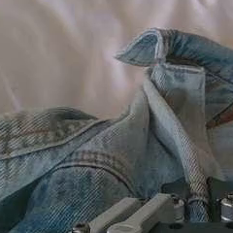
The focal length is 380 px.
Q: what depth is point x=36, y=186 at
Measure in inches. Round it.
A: Estimated at 7 inches.
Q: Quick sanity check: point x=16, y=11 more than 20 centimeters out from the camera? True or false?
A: true
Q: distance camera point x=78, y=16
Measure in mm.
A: Point x=78, y=16 sits about 396 millimeters away.
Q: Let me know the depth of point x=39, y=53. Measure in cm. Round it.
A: About 33 centimeters from the camera.
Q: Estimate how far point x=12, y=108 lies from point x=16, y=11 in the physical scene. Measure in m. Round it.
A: I get 0.12 meters.
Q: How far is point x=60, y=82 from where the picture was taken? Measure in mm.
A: The camera is 324 millimeters from point x=60, y=82.
